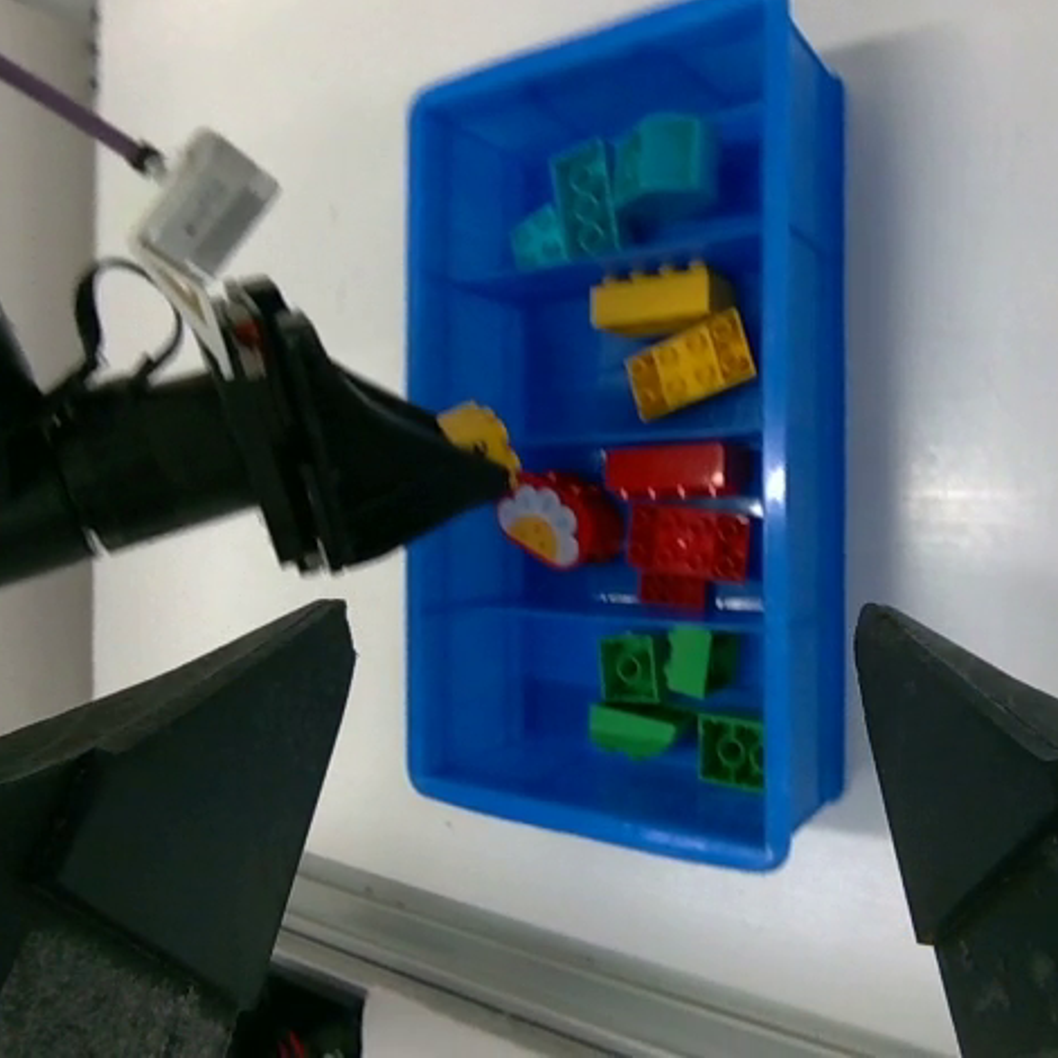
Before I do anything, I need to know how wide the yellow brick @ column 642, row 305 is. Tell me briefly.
Measured across, the yellow brick @ column 642, row 305 comes to 2.8 centimeters.
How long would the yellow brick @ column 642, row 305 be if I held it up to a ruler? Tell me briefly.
The estimate for the length of the yellow brick @ column 642, row 305 is 6.8 centimeters.
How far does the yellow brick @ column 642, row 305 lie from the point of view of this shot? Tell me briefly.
The yellow brick @ column 642, row 305 sits 41.8 centimeters from the camera.
